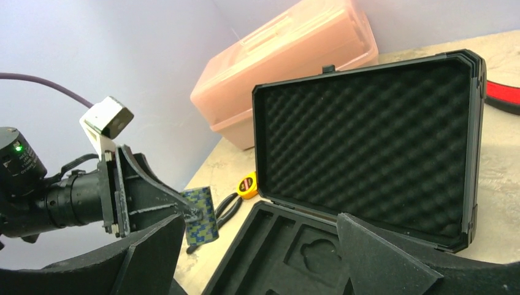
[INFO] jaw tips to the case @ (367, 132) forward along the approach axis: 19 centimeters.
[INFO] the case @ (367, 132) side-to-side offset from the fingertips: Right 14 centimeters.
